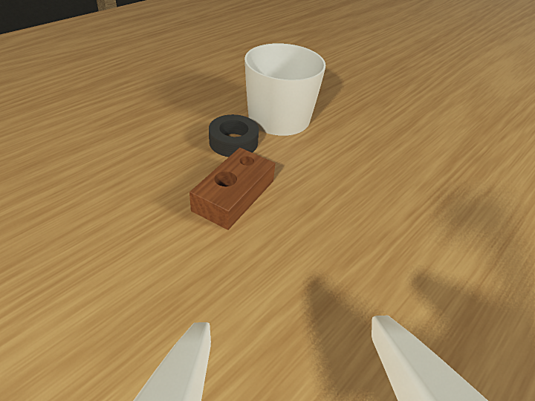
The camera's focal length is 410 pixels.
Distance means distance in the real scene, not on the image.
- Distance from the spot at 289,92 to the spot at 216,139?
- 0.092 m.
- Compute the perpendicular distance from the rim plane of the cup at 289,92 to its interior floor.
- 0.069 m.
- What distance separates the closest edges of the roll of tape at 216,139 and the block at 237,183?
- 0.015 m.
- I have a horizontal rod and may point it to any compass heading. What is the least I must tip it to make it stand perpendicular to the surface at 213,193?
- 90°.
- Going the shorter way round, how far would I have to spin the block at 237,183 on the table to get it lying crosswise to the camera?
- 59°.
